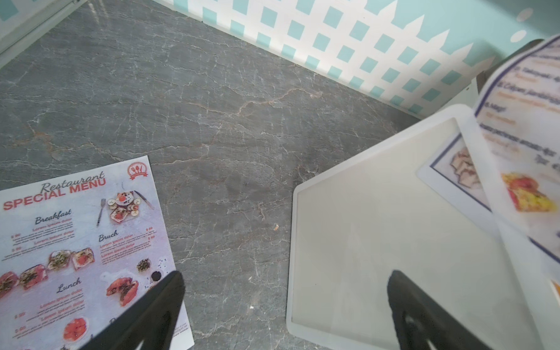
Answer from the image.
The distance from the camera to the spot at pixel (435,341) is 68 millimetres.
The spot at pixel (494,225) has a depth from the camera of 130 millimetres.
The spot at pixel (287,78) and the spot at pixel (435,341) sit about 422 millimetres from each other.
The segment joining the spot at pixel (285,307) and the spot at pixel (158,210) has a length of 188 millimetres.
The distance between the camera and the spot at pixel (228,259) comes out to 260 millimetres.
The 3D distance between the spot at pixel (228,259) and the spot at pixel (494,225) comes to 244 millimetres.
